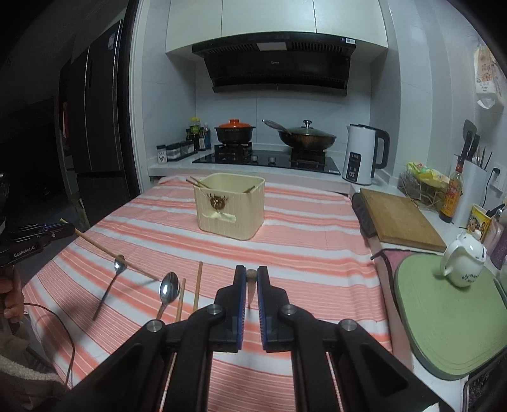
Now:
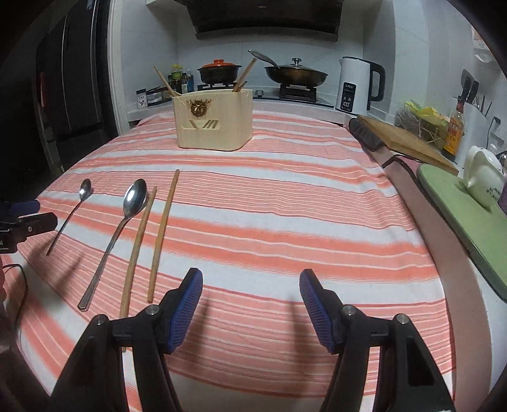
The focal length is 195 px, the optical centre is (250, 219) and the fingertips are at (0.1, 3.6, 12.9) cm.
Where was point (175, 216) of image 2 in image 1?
[202, 309]
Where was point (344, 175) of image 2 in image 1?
[337, 267]
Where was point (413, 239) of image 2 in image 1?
[380, 328]
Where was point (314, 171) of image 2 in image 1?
[312, 267]
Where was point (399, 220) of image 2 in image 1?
[372, 312]
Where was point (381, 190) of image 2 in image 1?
[365, 282]
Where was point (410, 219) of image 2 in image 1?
[383, 310]
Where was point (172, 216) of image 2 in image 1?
[199, 308]
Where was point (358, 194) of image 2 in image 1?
[344, 288]
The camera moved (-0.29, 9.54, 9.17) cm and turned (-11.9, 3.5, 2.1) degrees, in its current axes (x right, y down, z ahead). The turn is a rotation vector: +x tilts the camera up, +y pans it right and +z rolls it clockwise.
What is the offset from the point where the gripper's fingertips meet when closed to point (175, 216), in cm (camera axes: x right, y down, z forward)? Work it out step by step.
Same point in image 1: (202, 309)
Lens distortion: too large to triangulate
Depth ≈ 23.0 cm
Right of the camera ≈ -9.2 cm
Down from the camera ≈ -0.3 cm
Offset = (right, down, depth) − fingertips = (-9.2, -0.3, 23.0) − (0.1, 3.6, 12.9) = (-9.3, -3.9, 10.1) cm
Would closing now pinch that exact spot? no
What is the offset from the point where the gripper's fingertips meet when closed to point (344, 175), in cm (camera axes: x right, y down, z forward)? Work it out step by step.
Same point in image 1: (337, 267)
Lens distortion: too large to triangulate
Depth ≈ 30.8 cm
Right of the camera ≈ 16.7 cm
Down from the camera ≈ -7.7 cm
Offset = (right, down, depth) − fingertips = (16.7, -7.7, 30.8) − (0.1, 3.6, 12.9) = (16.6, -11.3, 17.9) cm
Would closing now pinch that exact spot? no
